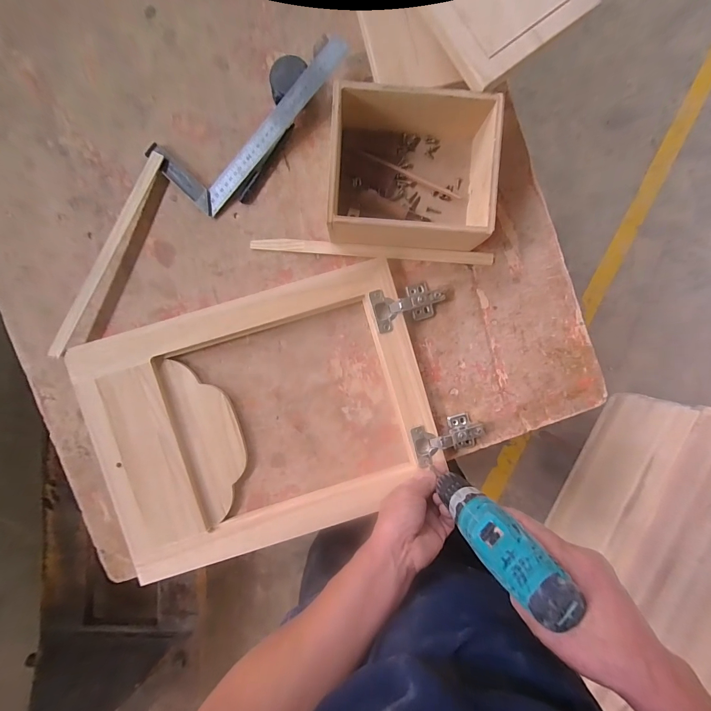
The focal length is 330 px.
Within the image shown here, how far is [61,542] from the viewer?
117.6cm

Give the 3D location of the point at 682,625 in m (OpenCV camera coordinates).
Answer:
(0.716, 0.592, 0.733)

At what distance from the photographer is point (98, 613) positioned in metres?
1.32

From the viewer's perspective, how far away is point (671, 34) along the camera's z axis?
1231mm

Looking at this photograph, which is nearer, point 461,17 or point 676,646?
point 461,17

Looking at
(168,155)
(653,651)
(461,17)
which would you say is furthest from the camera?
(168,155)

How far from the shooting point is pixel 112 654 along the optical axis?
104.4cm

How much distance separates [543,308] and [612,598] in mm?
368

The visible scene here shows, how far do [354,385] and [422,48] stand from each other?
0.46m

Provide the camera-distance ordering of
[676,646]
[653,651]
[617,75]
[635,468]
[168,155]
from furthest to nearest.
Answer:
1. [617,75]
2. [635,468]
3. [676,646]
4. [168,155]
5. [653,651]

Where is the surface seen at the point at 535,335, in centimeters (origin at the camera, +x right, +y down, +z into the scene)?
(27.4, -3.1, 51.1)

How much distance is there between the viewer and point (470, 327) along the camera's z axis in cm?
51.0

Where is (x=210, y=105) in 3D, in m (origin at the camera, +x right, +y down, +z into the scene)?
(-0.212, -0.364, 0.488)

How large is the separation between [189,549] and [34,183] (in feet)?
1.89

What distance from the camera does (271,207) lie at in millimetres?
493

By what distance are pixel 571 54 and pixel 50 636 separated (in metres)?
2.78

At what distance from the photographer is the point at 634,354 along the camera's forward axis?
1319 mm

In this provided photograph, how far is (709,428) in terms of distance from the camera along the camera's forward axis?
86.8 cm

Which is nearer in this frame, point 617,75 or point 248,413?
point 248,413

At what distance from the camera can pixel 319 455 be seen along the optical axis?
1.679 feet

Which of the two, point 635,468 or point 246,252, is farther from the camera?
point 635,468

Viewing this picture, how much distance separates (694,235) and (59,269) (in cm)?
193.9

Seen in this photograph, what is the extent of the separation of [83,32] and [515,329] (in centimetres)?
76.1
